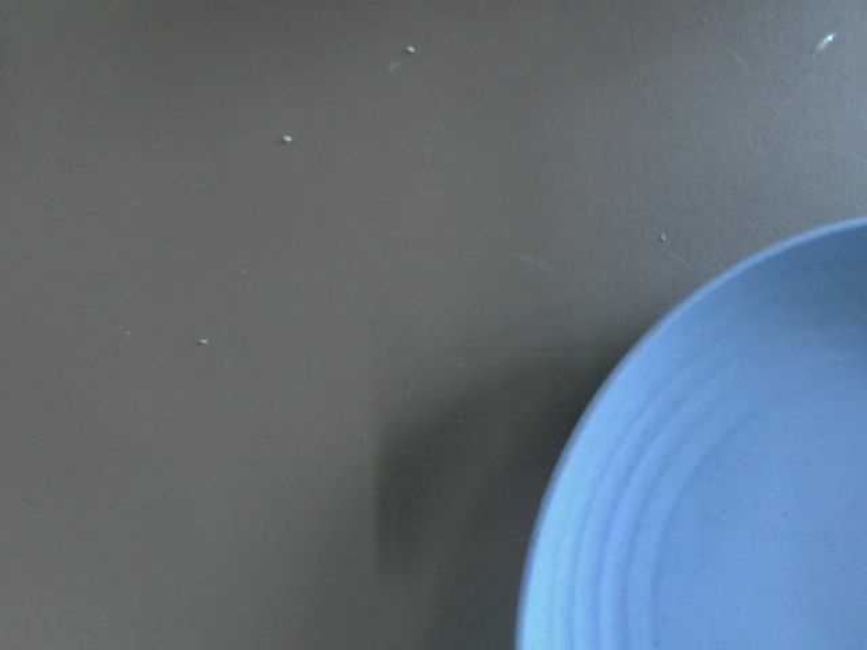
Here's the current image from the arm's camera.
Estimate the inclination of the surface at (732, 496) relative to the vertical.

~90 degrees.

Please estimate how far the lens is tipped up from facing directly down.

~5 degrees.

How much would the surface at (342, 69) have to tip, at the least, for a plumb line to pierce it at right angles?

~0 degrees.

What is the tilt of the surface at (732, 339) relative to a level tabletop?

~27 degrees.

